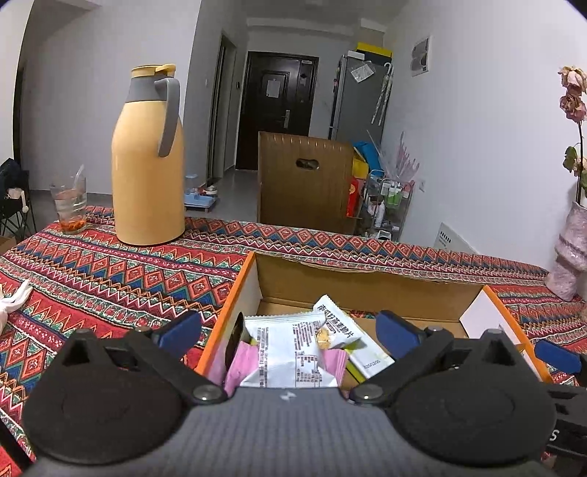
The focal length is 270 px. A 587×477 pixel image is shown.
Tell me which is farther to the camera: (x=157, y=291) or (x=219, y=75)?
(x=219, y=75)

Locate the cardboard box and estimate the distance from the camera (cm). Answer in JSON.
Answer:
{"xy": [367, 286], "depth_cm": 32.8}

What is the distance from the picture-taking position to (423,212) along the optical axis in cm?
165.6

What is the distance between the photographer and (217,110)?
3302 mm

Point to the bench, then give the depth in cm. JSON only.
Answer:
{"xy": [91, 278], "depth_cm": 32.4}

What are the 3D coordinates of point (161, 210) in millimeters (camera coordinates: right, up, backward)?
(-216, 58, -425)

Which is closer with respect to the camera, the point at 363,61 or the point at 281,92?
the point at 363,61

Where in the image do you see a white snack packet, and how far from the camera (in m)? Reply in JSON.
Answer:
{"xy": [289, 348], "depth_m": 0.172}

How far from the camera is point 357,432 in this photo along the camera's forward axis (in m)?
0.046

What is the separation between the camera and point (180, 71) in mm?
2046

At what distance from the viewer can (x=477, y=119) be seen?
1.041 meters

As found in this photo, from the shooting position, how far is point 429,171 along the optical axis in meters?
1.609

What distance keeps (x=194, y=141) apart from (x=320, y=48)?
276.5cm

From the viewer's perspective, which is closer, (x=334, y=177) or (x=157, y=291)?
(x=157, y=291)

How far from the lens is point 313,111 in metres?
4.187

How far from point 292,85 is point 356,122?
6.646 ft

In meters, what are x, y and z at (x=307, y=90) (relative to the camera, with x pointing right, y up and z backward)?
(0.296, 2.574, -4.035)

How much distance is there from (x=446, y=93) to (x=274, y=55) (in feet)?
11.433

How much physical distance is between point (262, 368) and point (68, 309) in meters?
0.284

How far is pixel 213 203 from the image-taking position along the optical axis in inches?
108.08
